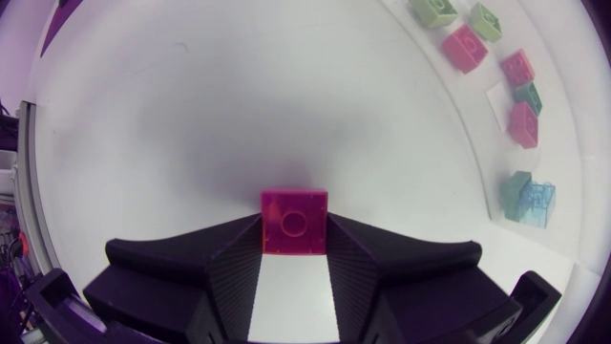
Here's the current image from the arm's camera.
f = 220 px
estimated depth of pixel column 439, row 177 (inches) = 5.1
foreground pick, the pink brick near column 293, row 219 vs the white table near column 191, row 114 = pink brick
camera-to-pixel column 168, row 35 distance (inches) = 5.5
